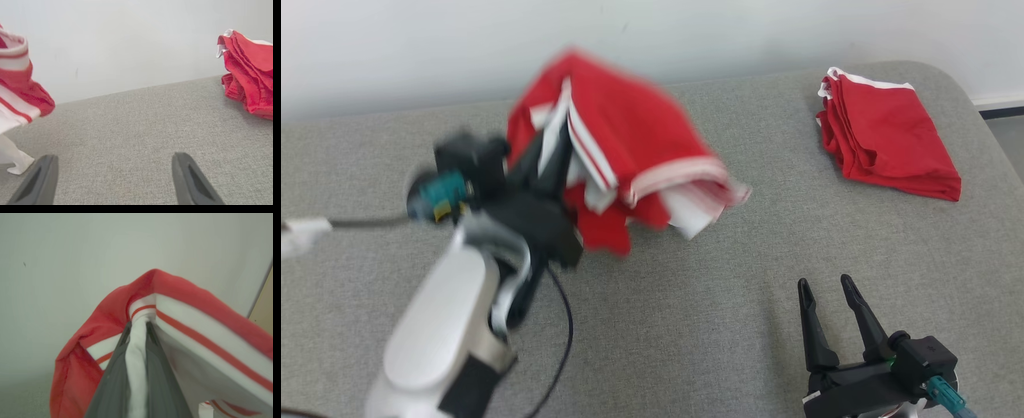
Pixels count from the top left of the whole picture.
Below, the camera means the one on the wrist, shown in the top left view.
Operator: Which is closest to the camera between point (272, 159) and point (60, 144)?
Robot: That's point (272, 159).
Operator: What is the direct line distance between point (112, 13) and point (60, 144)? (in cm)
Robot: Close to 31.3 cm.
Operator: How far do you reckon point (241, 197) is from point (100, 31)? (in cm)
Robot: The distance is about 42.8 cm.
